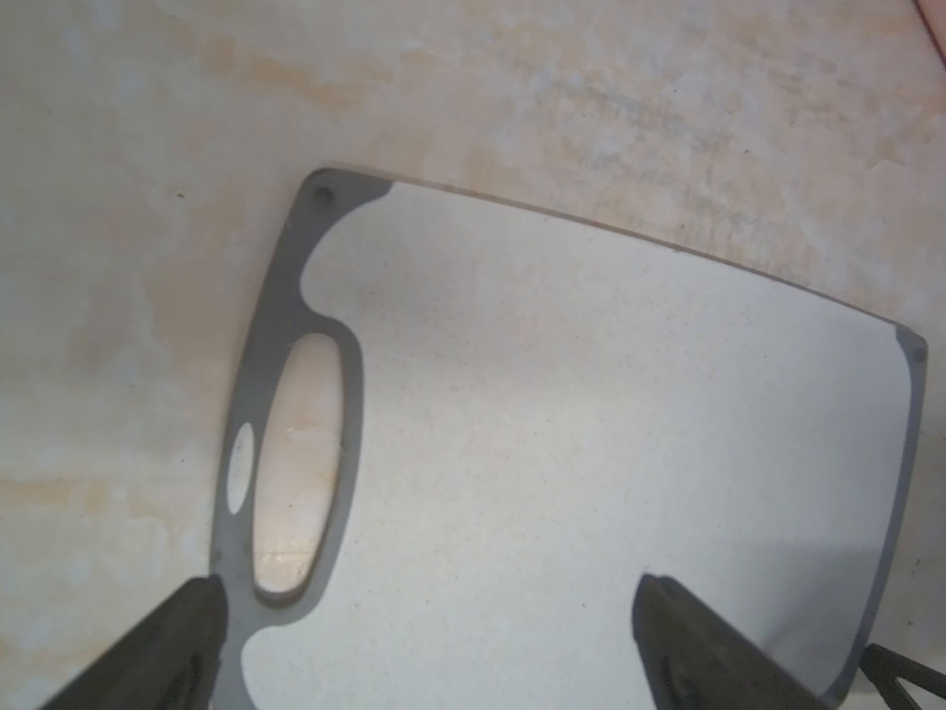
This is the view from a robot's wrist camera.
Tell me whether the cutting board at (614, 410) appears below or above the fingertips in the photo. above
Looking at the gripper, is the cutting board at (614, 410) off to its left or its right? right
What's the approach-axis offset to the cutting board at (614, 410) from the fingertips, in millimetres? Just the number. 88
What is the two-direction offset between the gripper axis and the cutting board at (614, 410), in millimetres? right 83, then down 22
